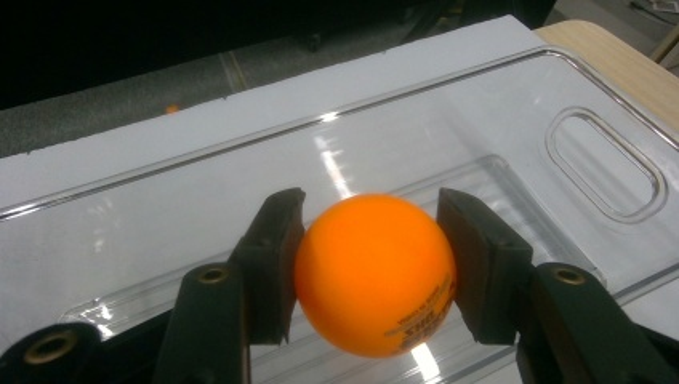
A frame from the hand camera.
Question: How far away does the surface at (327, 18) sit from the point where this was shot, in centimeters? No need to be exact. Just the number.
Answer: 121

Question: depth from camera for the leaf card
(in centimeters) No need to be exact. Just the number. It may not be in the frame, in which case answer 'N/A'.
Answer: N/A

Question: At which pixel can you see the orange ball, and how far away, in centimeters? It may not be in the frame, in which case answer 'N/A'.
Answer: (372, 272), 7 centimeters

